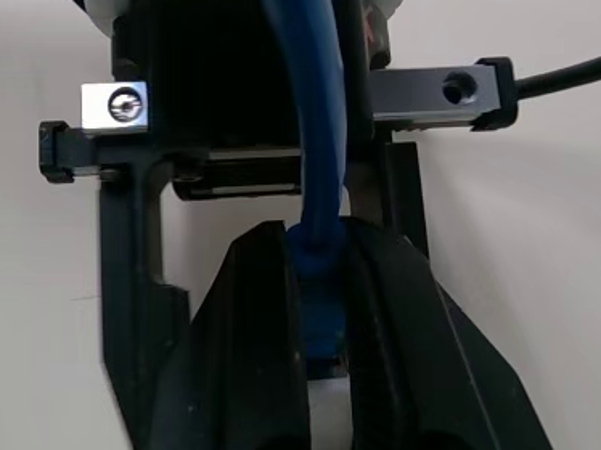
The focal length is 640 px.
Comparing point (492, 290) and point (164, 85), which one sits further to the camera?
point (492, 290)

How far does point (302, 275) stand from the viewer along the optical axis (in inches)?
3.65

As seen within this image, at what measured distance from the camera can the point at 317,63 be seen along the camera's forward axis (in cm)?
6.5

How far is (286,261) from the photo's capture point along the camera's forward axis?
80mm

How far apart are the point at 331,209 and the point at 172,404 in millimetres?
33

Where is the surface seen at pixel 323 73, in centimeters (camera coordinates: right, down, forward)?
(0.2, -1.6, 6.6)

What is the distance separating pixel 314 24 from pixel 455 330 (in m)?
0.036

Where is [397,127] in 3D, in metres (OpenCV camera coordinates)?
(0.019, -0.019, 0.123)

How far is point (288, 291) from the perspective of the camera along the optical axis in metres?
0.075

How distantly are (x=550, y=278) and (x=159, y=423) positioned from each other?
0.154 m

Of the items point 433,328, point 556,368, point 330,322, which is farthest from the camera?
point 556,368

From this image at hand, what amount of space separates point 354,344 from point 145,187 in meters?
0.049

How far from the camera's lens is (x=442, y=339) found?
7.0cm

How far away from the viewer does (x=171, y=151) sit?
10.8 centimetres

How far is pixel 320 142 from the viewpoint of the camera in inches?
2.96

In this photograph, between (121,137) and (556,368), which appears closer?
(121,137)

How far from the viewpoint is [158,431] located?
0.206 ft

